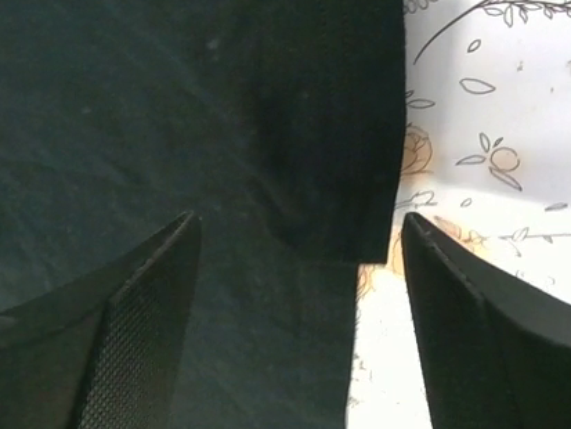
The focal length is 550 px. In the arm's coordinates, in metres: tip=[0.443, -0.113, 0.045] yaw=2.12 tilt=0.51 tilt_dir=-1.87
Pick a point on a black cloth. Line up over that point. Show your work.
Black cloth: pixel (133, 20)
Where the gripper would land: (332, 173)
Gap right in the image: about -0.066 m
Gap up in the image: about 0.044 m
Image right, in the arm's axes = (cos(yaw), sin(yaw)) = (cos(2.12), sin(2.12)) = (-0.522, 0.853)
Image up, in the arm's axes = (-sin(yaw), cos(yaw)) = (-0.853, -0.522)
Move = gap right * image right + gap up * image up = -0.066 * (-0.522, 0.853) + 0.044 * (-0.853, -0.522) = (-0.003, -0.079) m
New position = tip + move = (0.443, -0.113) + (-0.003, -0.079) = (0.440, -0.192) m
Length of the move = sqrt((-0.003)^2 + (-0.079)^2) = 0.079 m
Lined up before the move (within 0.02 m)? 0.079 >= 0.02, so no
